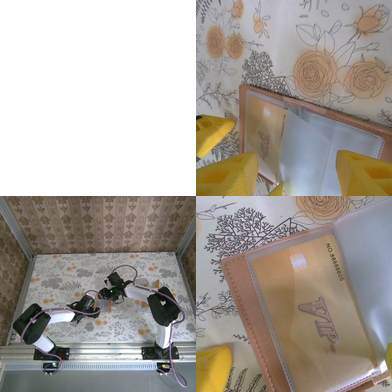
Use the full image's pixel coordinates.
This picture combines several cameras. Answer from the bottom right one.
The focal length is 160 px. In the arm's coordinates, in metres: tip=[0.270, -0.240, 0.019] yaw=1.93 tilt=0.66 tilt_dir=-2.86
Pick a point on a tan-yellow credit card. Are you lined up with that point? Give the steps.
Tan-yellow credit card: pixel (307, 314)
Going straight down, the gripper lands at: (308, 352)
Offset right in the image: about 0.000 m
Offset up in the image: about 0.022 m
Image right, in the arm's axes = (cos(yaw), sin(yaw)) = (cos(1.93), sin(1.93)) = (-0.352, 0.936)
Image up, in the arm's axes = (-sin(yaw), cos(yaw)) = (-0.936, -0.352)
Move = offset right * image right + offset up * image up = 0.000 * (-0.352, 0.936) + 0.022 * (-0.936, -0.352) = (-0.021, -0.008) m
New position = tip + move = (0.270, -0.240) + (-0.021, -0.008) = (0.249, -0.248) m
Length of the move = sqrt((-0.021)^2 + (-0.008)^2) = 0.022 m
Lined up (within 0.02 m)? 0.022 >= 0.02, so no
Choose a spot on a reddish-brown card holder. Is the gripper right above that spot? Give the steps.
Reddish-brown card holder: pixel (255, 314)
Going straight down, the gripper lands at: (308, 352)
Offset right in the image: about -0.032 m
Offset up in the image: about 0.023 m
Image right, in the arm's axes = (cos(yaw), sin(yaw)) = (cos(1.93), sin(1.93)) = (-0.352, 0.936)
Image up, in the arm's axes = (-sin(yaw), cos(yaw)) = (-0.936, -0.352)
Move = offset right * image right + offset up * image up = -0.032 * (-0.352, 0.936) + 0.023 * (-0.936, -0.352) = (-0.010, -0.038) m
New position = tip + move = (0.270, -0.240) + (-0.010, -0.038) = (0.260, -0.278) m
Length of the move = sqrt((-0.010)^2 + (-0.038)^2) = 0.039 m
Lined up (within 0.02 m)? 0.039 >= 0.02, so no
